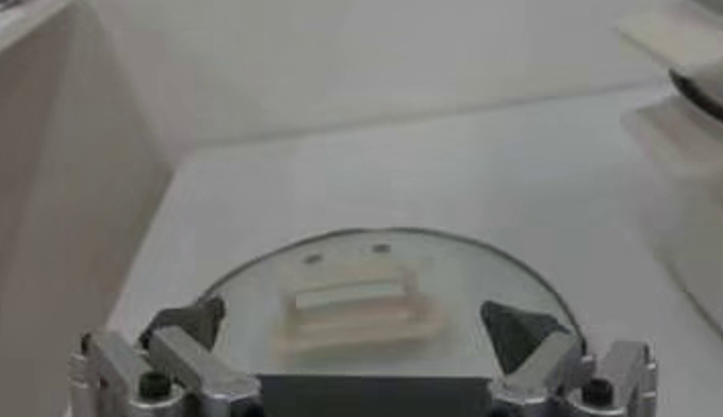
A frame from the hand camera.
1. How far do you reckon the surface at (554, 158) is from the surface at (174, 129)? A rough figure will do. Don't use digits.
forty-one centimetres
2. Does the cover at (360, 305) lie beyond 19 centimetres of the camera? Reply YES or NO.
YES
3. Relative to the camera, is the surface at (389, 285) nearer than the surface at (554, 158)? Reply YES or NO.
YES
